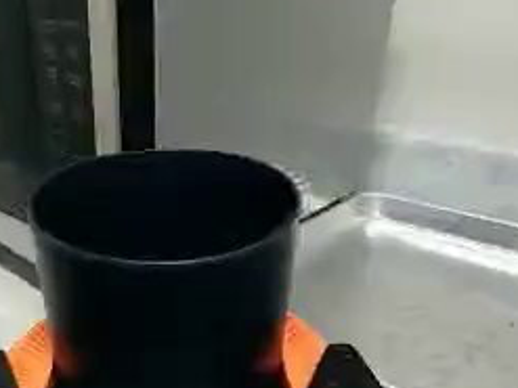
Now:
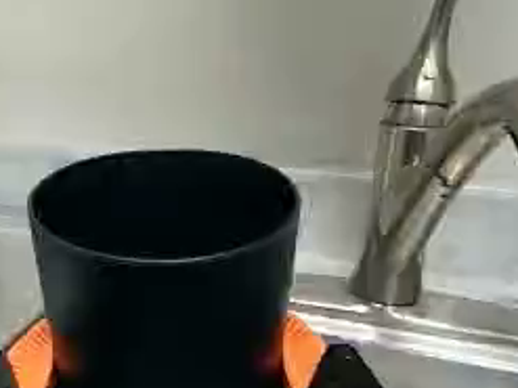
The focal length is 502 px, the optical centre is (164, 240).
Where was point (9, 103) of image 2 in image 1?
[445, 97]
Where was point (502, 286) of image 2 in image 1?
out of view
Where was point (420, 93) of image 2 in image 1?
out of view
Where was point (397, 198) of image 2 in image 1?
out of view
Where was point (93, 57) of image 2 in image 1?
out of view
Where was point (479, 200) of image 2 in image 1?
out of view
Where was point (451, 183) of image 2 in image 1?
out of view
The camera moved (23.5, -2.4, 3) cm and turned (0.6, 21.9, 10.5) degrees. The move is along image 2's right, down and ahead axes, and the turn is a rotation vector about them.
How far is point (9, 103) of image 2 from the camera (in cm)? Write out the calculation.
Match in image 1: (445, 97)
Lens distortion: small
Without the rotation = (445, 97) rotated by (-0.6, -21.9, -10.5) degrees = (204, 92)
Shift in x = 204 - 9 = 195 px
Pixels from centre = 204 - 164 = 40 px
Depth = (focal length × move right - pixels from centre × move ahead) / shift = (502 × 23.5 - 40 × 3) / 195 = (11797 - 120) / 195 = 11677 / 195 = 59.9 cm
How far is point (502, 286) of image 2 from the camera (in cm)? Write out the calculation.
Match in image 1: out of view, so can't triangulate
Estimated depth ≈ 46.4 cm
